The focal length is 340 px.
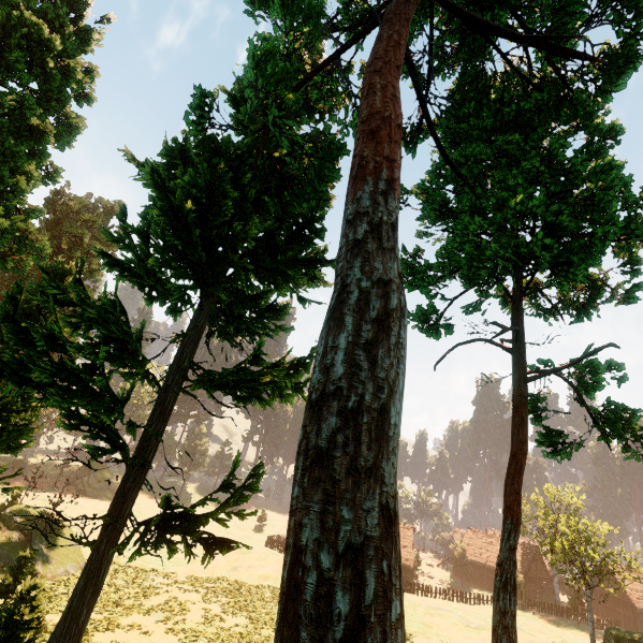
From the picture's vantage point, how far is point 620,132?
12.5 m

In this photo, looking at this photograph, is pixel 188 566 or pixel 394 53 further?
pixel 188 566

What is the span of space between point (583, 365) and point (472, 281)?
5.36 metres

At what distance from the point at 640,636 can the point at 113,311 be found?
4119 cm

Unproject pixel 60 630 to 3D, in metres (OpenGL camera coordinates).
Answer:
(-7.07, -8.41, -9.25)

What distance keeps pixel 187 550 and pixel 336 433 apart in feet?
28.4

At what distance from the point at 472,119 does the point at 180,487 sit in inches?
3025

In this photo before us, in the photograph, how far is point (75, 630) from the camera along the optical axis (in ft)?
30.7

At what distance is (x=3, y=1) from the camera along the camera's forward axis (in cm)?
1255

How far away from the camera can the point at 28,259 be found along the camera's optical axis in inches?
497

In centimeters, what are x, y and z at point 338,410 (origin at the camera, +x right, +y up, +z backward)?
(15, -77, -293)

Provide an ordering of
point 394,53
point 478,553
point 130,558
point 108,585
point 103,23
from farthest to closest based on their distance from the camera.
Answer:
1. point 478,553
2. point 108,585
3. point 103,23
4. point 130,558
5. point 394,53

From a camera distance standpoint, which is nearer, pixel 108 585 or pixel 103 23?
pixel 103 23

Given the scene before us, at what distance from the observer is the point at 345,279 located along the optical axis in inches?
152

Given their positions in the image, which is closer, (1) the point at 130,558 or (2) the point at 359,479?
(2) the point at 359,479

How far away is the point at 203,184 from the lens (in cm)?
1127

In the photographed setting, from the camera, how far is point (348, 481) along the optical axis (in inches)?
104

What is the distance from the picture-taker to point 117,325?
1244 cm

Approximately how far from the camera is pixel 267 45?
8365mm

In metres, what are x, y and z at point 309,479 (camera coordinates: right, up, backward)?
(-0.09, -1.27, -2.72)

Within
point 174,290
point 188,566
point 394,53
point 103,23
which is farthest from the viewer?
point 188,566

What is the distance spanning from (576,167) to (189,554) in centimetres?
1753

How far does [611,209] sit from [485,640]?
37.6 m
